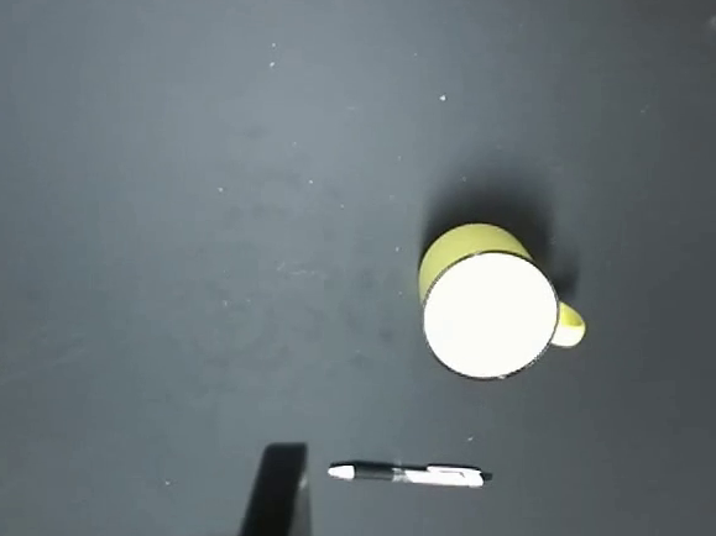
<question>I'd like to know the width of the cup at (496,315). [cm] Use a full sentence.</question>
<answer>The real width of the cup at (496,315) is roughly 9.2 cm.</answer>
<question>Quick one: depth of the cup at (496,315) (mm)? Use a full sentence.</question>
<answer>The cup at (496,315) has a depth from the camera of 621 mm.</answer>
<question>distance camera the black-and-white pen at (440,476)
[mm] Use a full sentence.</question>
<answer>The z-distance from the camera to the black-and-white pen at (440,476) is 774 mm.</answer>
